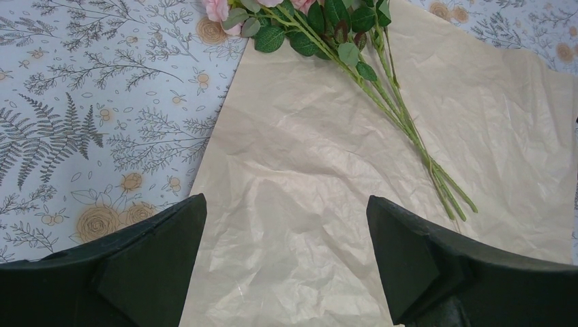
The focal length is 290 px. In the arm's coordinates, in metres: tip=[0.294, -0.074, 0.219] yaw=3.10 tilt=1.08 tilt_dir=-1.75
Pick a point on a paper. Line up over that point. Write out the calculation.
Paper: at (307, 152)
Spot straight below the gripper: (247, 213)
Offset right in the picture ≈ 0.074 m
Offset up in the picture ≈ 0.076 m
Picture right, in the arm's axes = (cos(yaw), sin(yaw)) = (cos(3.10), sin(3.10)) = (-0.999, 0.042)
Picture up, in the arm's axes = (-sin(yaw), cos(yaw)) = (-0.042, -0.999)
Move = offset right × picture right + offset up × picture up = 0.074 × (-0.999, 0.042) + 0.076 × (-0.042, -0.999) = (-0.077, -0.073) m
Target = tip + move = (0.294, -0.074) + (-0.077, -0.073) = (0.217, -0.147) m
Distance to move = √((-0.077)² + (-0.073)²) = 0.106 m
Lined up to begin with (within 0.02 m)? 0.106 ≥ 0.02, so no
